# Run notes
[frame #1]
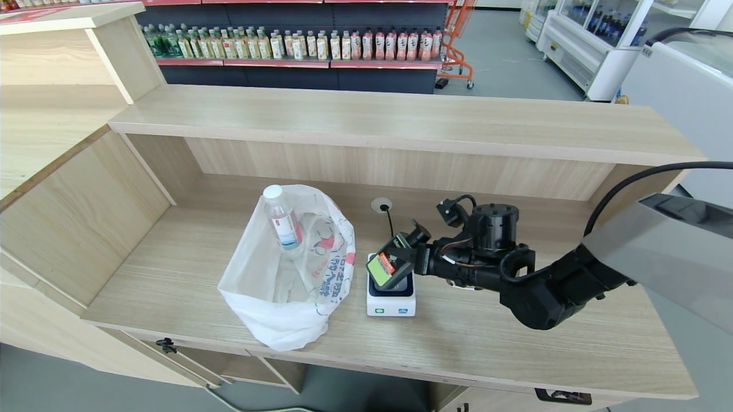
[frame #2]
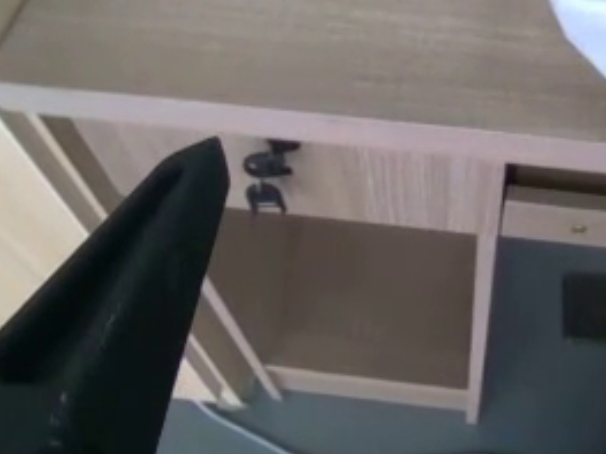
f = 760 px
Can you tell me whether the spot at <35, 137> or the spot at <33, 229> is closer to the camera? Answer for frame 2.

spot at <35, 137>

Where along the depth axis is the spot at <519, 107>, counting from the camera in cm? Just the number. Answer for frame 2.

42.2

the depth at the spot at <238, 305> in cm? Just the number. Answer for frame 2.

85.7

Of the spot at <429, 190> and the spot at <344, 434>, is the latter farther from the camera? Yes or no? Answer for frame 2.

Yes

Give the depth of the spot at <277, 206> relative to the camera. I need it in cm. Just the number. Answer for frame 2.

52.4

